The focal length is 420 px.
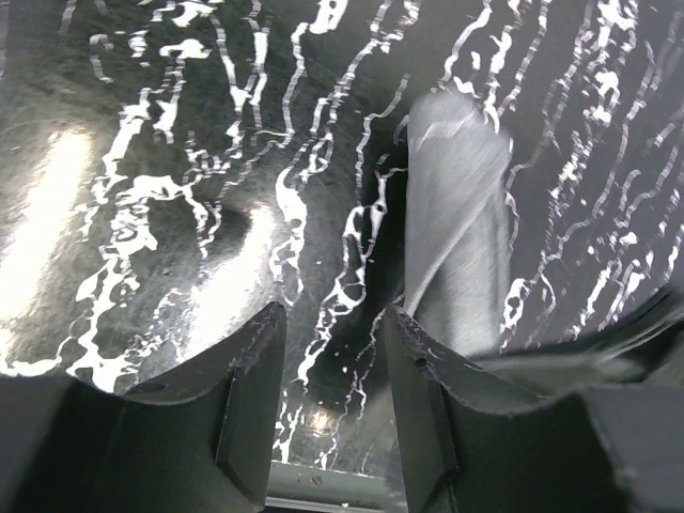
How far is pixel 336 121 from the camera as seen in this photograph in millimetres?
267

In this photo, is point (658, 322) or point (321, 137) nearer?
point (658, 322)

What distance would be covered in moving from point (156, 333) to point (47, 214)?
0.088m

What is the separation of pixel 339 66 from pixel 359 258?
0.125 meters

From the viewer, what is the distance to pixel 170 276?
0.814 feet

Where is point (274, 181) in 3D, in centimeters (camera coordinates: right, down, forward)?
(-4.3, -4.9, 26.0)

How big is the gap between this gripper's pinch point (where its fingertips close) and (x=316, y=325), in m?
0.147

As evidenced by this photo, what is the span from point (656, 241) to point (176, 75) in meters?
0.462

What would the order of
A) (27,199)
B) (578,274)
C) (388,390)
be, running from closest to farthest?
(27,199), (388,390), (578,274)

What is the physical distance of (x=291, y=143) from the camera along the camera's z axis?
0.849 ft

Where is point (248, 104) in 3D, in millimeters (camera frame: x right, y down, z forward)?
(-56, -92, 244)

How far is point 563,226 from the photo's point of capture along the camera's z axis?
1.198 ft

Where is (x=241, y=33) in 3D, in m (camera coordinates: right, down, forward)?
(-0.058, -0.129, 0.235)

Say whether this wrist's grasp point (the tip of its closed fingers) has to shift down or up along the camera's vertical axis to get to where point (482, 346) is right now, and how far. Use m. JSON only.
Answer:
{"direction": "down", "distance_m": 0.030}

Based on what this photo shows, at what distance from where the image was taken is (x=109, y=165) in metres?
0.224

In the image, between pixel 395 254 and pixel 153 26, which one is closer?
pixel 153 26

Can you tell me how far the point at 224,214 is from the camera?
25.3cm

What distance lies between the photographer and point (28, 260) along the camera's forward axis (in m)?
0.219

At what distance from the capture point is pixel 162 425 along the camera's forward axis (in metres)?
0.047

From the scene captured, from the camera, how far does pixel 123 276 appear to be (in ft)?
0.782

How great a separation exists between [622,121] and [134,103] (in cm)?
39.0

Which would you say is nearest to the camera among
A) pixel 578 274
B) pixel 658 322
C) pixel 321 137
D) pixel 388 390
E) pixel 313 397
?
pixel 658 322

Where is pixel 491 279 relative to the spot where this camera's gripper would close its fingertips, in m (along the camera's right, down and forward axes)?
(0.086, -0.008, 0.087)

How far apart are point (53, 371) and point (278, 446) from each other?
15.3 cm

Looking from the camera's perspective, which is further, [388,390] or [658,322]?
[388,390]

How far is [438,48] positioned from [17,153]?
0.847ft

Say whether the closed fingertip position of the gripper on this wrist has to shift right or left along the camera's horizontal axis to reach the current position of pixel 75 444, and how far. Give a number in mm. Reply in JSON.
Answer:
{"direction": "left", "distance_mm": 22}
